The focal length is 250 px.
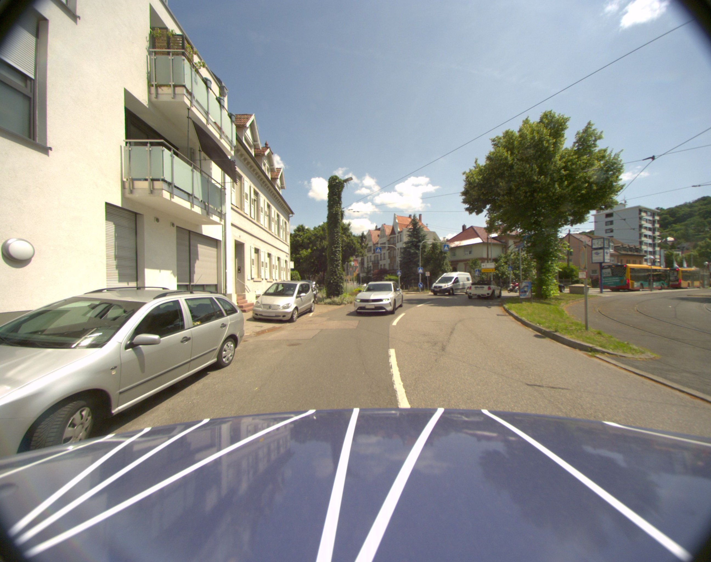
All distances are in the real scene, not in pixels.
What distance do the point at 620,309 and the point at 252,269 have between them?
20.0m

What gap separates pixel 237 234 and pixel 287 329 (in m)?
6.53

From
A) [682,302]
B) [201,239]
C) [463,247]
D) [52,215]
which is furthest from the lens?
[463,247]

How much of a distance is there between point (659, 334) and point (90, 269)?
14940mm

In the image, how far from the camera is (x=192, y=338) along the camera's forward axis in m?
3.76

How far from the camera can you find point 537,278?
51.6 ft

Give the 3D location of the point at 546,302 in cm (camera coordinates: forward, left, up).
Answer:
(1431, -1086, -110)

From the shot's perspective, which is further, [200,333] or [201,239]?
[201,239]

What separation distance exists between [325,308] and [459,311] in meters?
7.65

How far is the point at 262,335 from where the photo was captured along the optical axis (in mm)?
8237

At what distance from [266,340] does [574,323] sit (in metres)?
9.97

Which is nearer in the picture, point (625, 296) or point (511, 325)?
point (511, 325)

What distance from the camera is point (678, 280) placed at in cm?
3440

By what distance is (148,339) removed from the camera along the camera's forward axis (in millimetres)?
3645

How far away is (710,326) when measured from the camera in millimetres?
8221

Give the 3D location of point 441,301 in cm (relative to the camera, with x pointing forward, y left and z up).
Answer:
(1599, -544, -116)

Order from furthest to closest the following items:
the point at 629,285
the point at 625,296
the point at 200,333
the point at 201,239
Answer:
the point at 629,285
the point at 625,296
the point at 201,239
the point at 200,333

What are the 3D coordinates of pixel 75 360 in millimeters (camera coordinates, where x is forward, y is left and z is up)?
(2542, 2865, -780)

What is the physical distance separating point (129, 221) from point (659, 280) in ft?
166

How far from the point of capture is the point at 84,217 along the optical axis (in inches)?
211

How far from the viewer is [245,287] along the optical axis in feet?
44.9

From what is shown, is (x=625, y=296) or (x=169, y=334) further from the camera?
(x=625, y=296)

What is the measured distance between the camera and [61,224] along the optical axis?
492 cm
